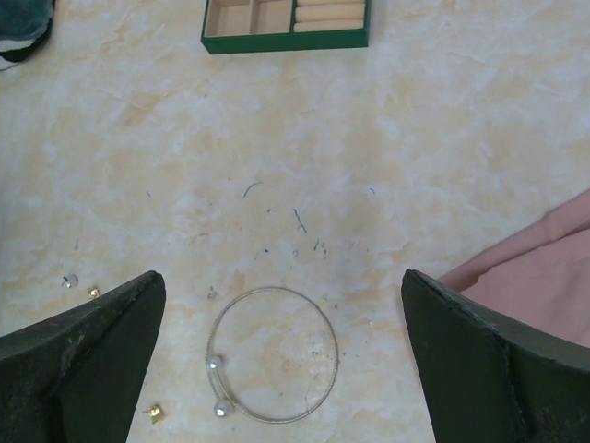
### What's the remaining forward stroke to the green box @ (248, 25)? A rough figure will do.
32 cm

### Check whether the end effector's approach axis comes within 3 cm of the green box @ (248, 25). Return a boolean.
false

